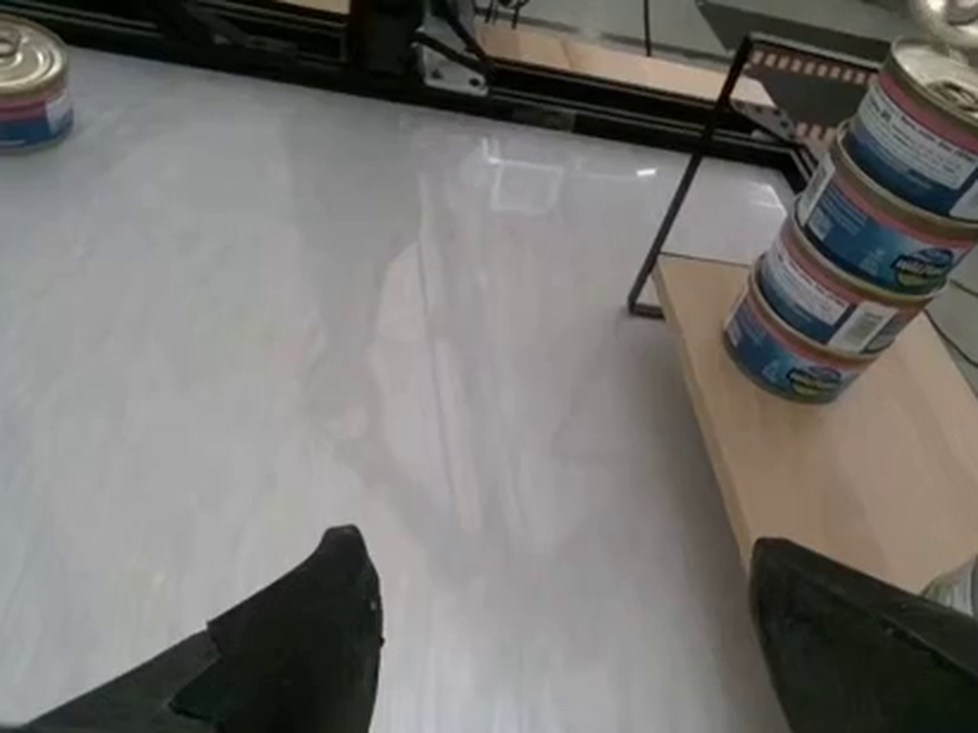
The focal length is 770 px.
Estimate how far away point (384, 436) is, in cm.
40.3
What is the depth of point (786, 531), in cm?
37.1
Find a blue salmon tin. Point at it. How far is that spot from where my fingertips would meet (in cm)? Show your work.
Where the fingertips would meet: pixel (585, 564), depth ≈ 10.9 cm
Blue salmon tin: pixel (898, 246), depth ≈ 34.9 cm
Ahead = object depth − fingertip depth = 34.9 − 10.9 = 24.0 cm
Right of the fingertips ≈ 16.6 cm
Down from the fingertips ≈ -10.4 cm
Straight-line distance = √(ahead² + right² + down²) = √(24.0² + 16.6² + (-10.4)²) = 31.0 cm
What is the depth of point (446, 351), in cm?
45.4
